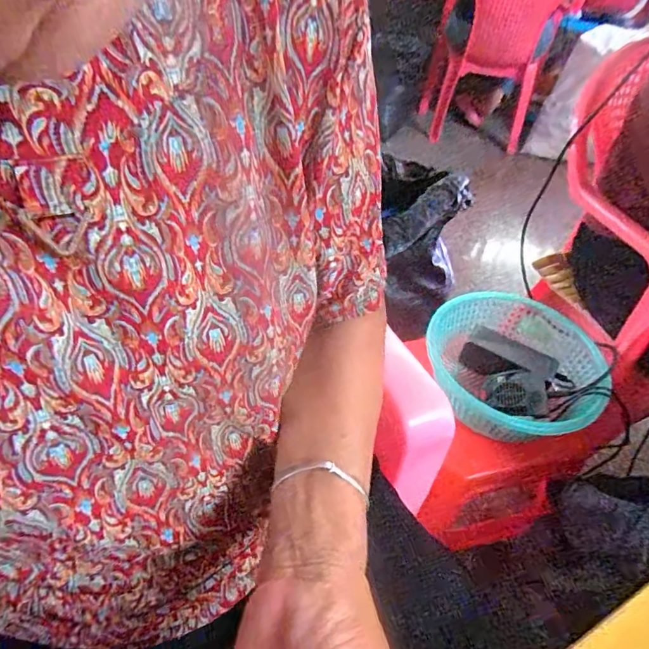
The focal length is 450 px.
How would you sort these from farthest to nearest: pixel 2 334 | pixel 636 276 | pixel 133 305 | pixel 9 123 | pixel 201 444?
pixel 636 276, pixel 201 444, pixel 133 305, pixel 2 334, pixel 9 123

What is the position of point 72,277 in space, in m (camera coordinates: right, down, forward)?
(-0.104, -0.019, 0.187)

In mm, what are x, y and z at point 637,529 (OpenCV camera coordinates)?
(331, 217, 477)

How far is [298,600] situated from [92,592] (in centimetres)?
15.5

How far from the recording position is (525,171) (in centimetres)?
187.2

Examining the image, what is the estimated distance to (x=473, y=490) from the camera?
0.625 meters

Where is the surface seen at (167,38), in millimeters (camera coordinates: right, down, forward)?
(-56, -102, 161)

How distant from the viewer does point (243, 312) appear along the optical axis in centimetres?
23.1

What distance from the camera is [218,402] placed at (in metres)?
0.249

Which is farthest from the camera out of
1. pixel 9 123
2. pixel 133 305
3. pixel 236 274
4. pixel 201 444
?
pixel 201 444

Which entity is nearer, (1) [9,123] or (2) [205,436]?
(1) [9,123]

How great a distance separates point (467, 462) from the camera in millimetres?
651

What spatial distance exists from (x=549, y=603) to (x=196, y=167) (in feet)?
1.965

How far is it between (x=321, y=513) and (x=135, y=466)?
10.2cm

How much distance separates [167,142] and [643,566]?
585 mm

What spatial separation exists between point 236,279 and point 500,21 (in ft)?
6.277

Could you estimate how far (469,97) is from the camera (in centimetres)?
196.6

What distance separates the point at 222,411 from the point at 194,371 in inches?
1.44

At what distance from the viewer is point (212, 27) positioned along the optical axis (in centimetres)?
17.1

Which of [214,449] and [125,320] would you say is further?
[214,449]

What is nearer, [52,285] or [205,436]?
[52,285]

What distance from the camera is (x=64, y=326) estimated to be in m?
0.191

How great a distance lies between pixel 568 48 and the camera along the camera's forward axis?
1.947 metres
